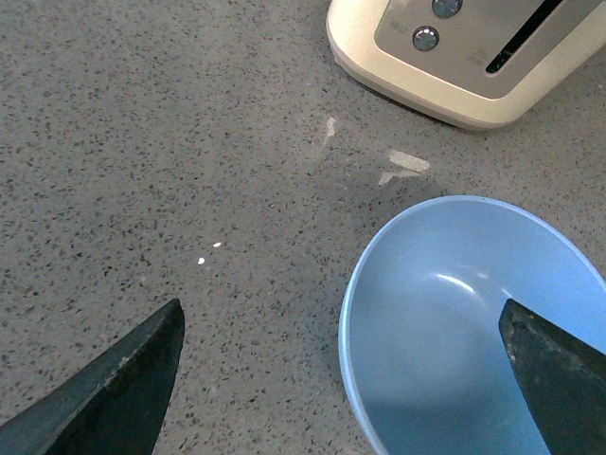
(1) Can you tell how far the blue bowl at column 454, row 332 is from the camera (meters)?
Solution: ~0.21 m
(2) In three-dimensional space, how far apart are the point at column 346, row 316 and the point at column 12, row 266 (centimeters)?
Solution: ~16 cm
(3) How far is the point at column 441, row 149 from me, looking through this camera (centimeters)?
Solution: ~26 cm
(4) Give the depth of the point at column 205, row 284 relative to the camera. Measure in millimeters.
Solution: ~191 mm
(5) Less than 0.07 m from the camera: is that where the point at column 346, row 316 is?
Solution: Nope
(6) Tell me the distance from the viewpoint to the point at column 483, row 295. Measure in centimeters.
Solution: ~21 cm
